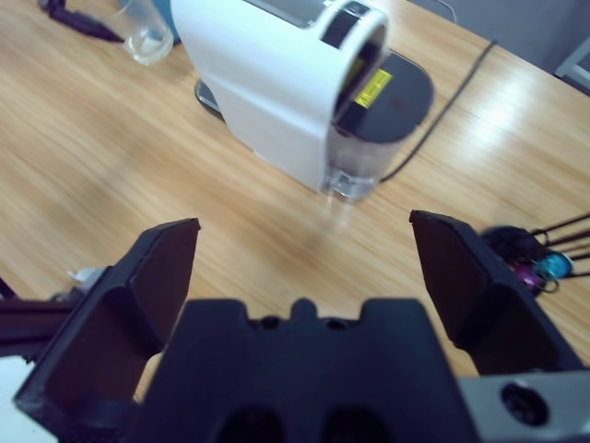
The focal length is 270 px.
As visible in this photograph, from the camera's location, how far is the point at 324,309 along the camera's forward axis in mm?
371

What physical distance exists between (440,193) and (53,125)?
2.119 ft

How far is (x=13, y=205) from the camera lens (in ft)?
1.377

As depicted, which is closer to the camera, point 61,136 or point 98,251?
point 98,251

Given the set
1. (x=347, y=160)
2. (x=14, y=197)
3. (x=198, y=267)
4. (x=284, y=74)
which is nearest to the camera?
(x=284, y=74)

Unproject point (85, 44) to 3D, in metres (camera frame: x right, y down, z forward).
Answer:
(-0.408, -0.355, 0.497)

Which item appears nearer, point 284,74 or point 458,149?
point 284,74

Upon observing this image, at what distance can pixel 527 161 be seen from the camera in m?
0.425

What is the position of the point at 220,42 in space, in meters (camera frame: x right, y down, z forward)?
(-0.078, -0.181, 0.258)

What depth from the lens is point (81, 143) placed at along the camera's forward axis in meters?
0.444

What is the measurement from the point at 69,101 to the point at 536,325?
66.0 cm

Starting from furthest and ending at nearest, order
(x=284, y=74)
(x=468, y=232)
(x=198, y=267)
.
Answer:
(x=198, y=267)
(x=284, y=74)
(x=468, y=232)

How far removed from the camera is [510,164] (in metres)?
0.424

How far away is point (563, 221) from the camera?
400mm

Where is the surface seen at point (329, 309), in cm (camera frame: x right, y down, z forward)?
(3.6, 10.3, 37.2)

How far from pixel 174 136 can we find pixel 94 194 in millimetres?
152

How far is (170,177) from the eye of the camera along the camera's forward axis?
1.400ft

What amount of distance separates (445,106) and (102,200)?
0.565 m

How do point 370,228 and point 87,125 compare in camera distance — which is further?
point 87,125

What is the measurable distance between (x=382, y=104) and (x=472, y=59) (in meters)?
0.360

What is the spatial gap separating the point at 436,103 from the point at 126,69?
0.540 metres

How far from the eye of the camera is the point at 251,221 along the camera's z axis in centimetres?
40.8

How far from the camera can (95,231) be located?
40.7 centimetres
